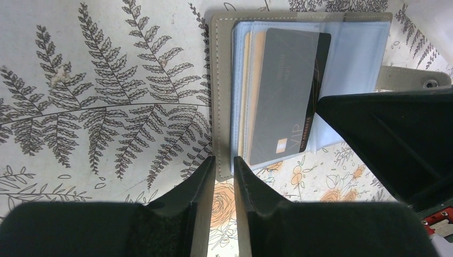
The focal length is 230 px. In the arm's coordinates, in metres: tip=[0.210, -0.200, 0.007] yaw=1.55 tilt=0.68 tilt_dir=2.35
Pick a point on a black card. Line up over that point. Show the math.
Black card: pixel (296, 49)
Where the gripper would land: (222, 158)
Error right in the picture ≈ 0.048 m
Error up in the picture ≈ 0.067 m
Picture right, in the arm's axes = (cos(yaw), sin(yaw)) = (cos(1.55), sin(1.55)) = (0.021, 1.000)
Picture up, in the arm's axes = (-sin(yaw), cos(yaw)) = (-1.000, 0.021)
Move = error right * picture right + error up * picture up = 0.048 * (0.021, 1.000) + 0.067 * (-1.000, 0.021) = (-0.066, 0.049) m
Goal = tip + move = (0.210, -0.200) + (-0.066, 0.049) = (0.144, -0.151) m
Distance to move = sqrt((-0.066)^2 + 0.049^2) = 0.082 m
Lined up to begin with (within 0.02 m)? 0.082 >= 0.02, so no
